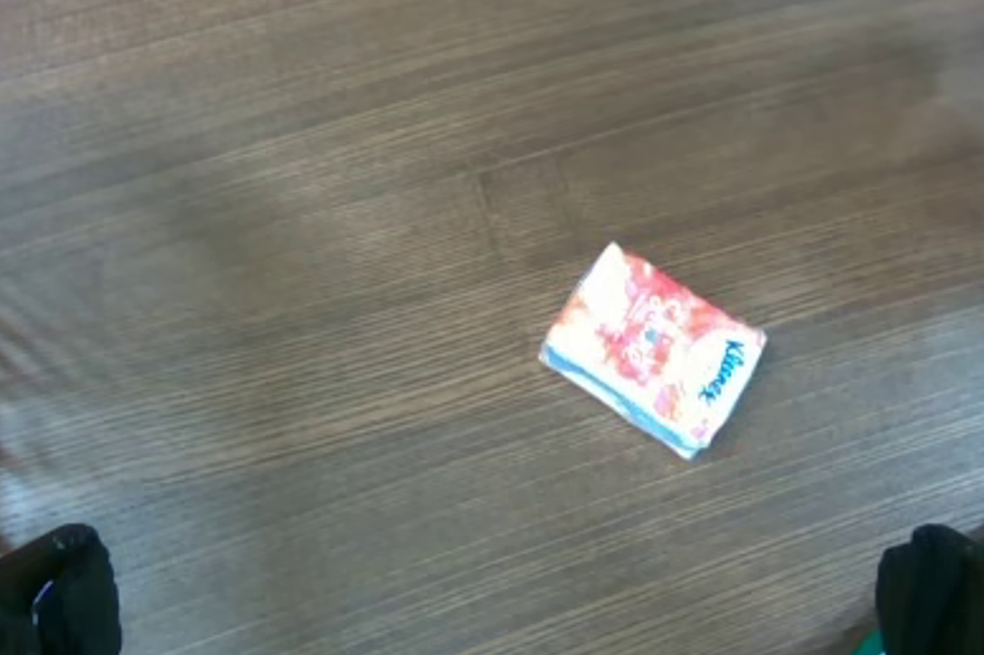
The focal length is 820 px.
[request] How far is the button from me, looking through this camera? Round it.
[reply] I can't find the button in this picture.
[request] Find a small red-and-white tissue packet. Give the pixel, then the depth in cm.
[reply] (651, 347), 32 cm
